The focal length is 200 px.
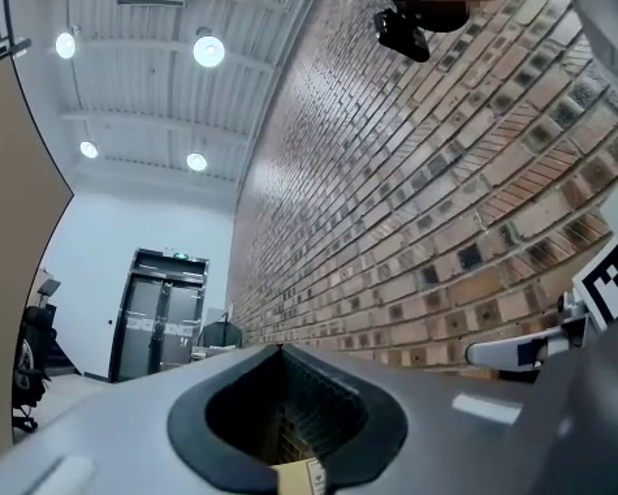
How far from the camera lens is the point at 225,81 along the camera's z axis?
313.3 cm

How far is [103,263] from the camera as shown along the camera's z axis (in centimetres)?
288.3

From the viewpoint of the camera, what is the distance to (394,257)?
1.774 feet

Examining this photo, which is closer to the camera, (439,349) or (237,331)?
(439,349)

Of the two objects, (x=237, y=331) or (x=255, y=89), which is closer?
(x=237, y=331)

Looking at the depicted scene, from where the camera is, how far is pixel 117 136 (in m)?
3.180

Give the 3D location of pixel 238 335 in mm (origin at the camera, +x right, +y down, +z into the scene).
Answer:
(-766, 995, 1982)

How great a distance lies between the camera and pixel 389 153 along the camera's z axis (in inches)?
23.92

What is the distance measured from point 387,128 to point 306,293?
0.773 metres

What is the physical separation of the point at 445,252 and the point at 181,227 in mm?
5226

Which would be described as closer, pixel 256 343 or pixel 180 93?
pixel 256 343

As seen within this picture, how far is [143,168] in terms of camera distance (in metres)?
4.200

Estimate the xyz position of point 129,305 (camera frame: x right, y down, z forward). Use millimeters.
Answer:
(-3723, 1234, 2983)

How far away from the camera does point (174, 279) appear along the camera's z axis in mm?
3749

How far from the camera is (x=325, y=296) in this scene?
797mm

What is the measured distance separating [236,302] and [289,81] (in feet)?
10.650

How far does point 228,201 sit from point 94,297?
4.212 m
